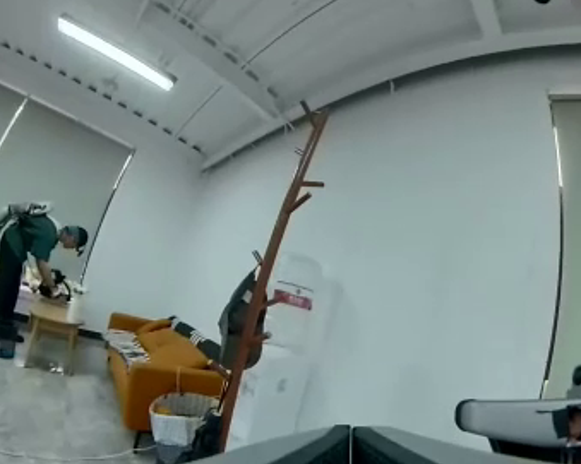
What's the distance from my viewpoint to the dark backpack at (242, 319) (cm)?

69.9 cm

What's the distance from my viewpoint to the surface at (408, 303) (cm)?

100.3 cm

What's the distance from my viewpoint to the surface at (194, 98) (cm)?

295.2 cm

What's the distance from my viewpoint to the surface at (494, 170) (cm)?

100.9 cm

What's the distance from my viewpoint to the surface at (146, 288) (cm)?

347.8 cm

